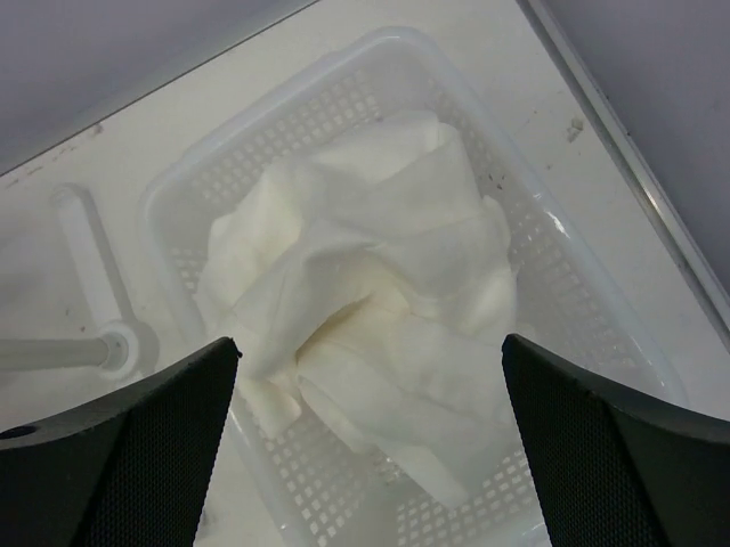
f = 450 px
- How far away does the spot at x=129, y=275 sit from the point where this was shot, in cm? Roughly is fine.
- 46 centimeters
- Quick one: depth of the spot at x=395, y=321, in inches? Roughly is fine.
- 12 inches
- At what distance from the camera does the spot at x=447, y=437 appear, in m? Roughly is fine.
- 0.26 meters
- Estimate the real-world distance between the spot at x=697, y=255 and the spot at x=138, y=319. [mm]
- 517 millimeters
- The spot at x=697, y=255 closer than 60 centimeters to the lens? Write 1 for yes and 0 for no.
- 1
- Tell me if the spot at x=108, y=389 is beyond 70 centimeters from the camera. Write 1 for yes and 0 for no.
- 0
